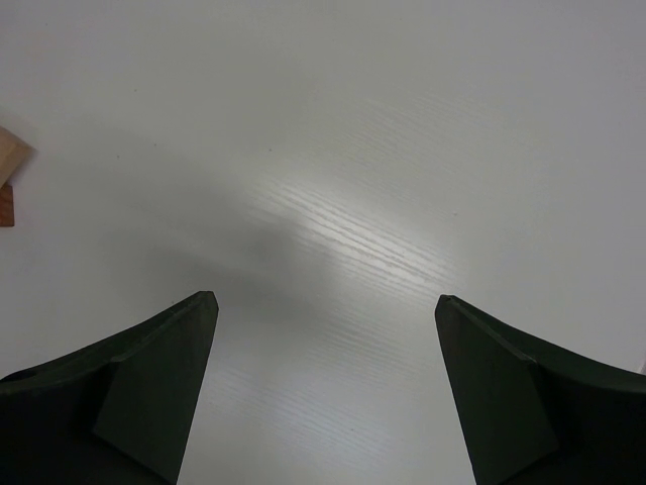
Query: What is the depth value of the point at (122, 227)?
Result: ~11.4 inches.
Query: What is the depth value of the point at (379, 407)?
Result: ~12.5 inches.
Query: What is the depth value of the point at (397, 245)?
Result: ~12.3 inches.
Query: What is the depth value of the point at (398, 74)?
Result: ~12.1 inches.
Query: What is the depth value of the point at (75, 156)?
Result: ~11.1 inches.
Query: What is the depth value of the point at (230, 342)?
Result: ~11.9 inches.
